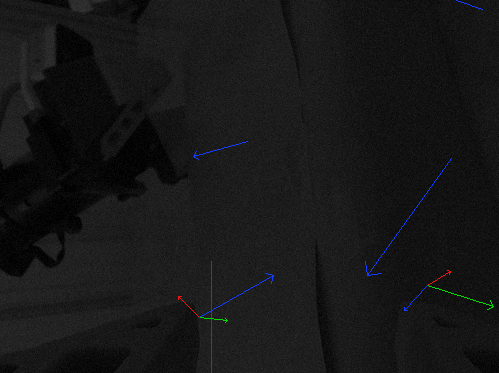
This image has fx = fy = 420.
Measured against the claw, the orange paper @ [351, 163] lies right.
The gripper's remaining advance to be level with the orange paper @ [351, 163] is 2.4 inches.
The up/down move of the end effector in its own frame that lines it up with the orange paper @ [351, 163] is 0.4 inches up.
